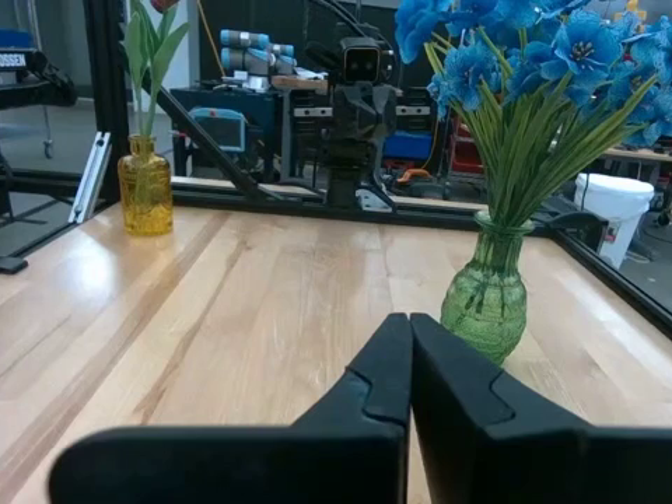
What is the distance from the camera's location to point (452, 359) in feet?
0.259

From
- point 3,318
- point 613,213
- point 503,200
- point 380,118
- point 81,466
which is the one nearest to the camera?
point 81,466

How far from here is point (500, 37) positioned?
0.890ft

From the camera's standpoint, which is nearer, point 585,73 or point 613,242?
point 585,73

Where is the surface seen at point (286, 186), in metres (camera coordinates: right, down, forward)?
(-0.095, -0.126, 0.888)

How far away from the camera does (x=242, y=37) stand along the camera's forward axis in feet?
8.776

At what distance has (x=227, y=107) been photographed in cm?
272.3

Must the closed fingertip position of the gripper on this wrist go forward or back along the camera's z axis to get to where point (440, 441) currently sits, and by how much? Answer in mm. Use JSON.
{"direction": "back", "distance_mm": 33}

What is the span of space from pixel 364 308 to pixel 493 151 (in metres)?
0.226

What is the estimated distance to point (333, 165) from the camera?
28.79 inches

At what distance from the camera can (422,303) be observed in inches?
19.91

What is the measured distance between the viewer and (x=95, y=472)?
36mm

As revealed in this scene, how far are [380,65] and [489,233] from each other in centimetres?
31.9

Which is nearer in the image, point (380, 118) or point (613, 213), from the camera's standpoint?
point (380, 118)

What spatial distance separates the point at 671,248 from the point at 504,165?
398.3cm

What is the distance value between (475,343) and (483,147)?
6.53 inches

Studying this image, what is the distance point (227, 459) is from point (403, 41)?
321 millimetres

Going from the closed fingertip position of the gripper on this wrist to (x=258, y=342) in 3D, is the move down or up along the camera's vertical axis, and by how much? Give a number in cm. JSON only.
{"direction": "down", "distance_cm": 6.2}

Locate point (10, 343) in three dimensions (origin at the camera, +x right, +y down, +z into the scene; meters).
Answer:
(-0.267, 0.076, 0.387)

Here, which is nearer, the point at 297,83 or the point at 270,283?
the point at 270,283

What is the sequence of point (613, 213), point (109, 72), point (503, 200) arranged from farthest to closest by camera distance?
point (613, 213) > point (109, 72) > point (503, 200)

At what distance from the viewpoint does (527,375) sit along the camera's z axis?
388 millimetres

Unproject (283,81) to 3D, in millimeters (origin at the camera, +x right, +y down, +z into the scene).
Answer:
(-307, -1004, 2700)

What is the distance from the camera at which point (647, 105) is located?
0.265 metres

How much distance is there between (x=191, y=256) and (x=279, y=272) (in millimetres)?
115

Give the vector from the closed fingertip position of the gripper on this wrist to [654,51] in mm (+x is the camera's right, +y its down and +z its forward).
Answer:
(153, -127, 123)

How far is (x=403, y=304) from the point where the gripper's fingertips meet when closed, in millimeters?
397
